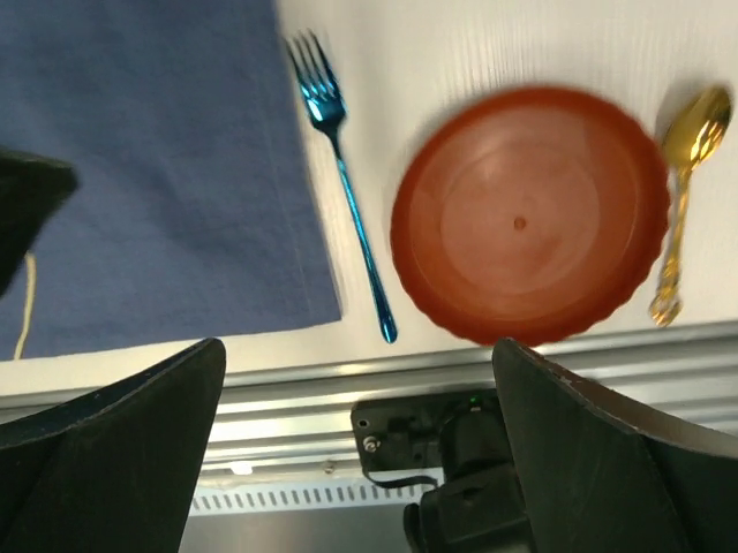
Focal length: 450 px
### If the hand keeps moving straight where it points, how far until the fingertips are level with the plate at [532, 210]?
0.149 m

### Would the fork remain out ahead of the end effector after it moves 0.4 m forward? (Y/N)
N

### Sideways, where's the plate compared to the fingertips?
Right 0.113 m

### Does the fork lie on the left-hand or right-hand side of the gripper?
Left

